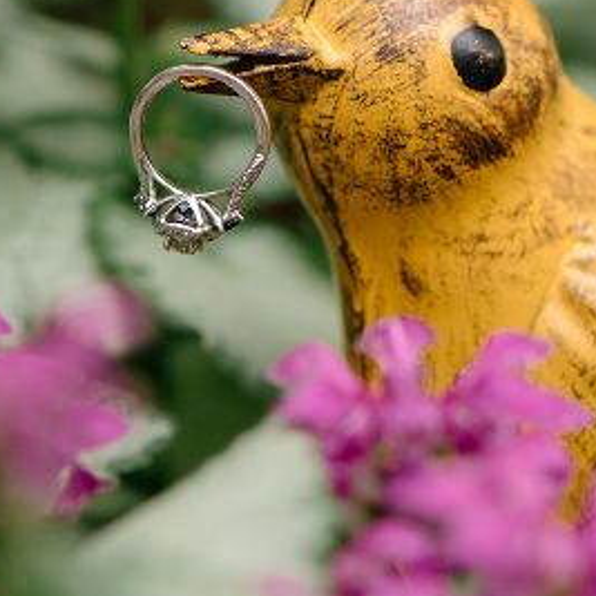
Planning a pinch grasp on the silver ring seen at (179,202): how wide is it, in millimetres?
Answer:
roughly 18 millimetres
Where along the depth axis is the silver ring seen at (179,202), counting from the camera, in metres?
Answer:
roughly 0.277 metres
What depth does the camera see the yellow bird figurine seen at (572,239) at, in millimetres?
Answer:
roughly 272 millimetres
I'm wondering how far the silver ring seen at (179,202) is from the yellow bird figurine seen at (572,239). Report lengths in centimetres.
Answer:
roughly 5.6 centimetres
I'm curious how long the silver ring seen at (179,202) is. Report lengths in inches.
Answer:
roughly 1.1 inches
